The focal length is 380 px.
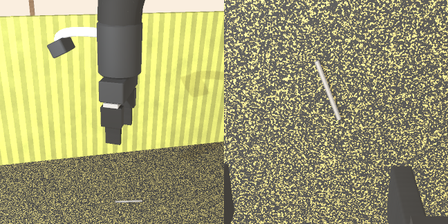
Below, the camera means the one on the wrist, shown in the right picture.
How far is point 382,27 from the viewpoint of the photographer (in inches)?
10.38

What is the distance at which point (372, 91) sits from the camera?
0.935 feet

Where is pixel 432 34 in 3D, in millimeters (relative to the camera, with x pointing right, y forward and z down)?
(67, 266, -53)

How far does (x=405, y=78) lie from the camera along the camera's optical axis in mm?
280

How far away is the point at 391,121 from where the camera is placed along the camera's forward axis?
29.6cm

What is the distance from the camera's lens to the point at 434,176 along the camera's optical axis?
31.9cm

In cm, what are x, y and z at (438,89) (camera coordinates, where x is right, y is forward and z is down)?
(7.6, 28.4, -1.7)

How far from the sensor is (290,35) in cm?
26.6

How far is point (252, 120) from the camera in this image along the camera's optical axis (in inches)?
11.65

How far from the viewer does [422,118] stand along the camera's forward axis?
29.5 cm

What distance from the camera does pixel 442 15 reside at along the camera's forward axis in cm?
26.0

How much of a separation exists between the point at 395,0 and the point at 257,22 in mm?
94

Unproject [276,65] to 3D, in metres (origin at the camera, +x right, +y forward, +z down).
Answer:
(-0.043, 0.276, -0.033)

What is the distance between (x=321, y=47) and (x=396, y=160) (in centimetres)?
11.2
